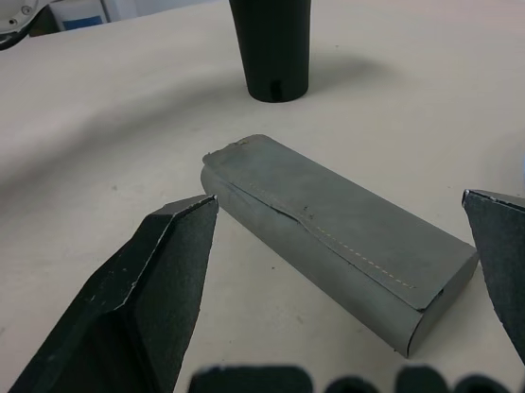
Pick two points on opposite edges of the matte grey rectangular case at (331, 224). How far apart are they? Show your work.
True size: about 5.2 cm
Edges: (297, 269), (361, 187)
Size in the image = sqrt((361 - 297)^2 + (269 - 187)^2) = 104 px
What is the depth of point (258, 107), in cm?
33.5
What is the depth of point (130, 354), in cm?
6.1
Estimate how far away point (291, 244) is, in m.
0.181
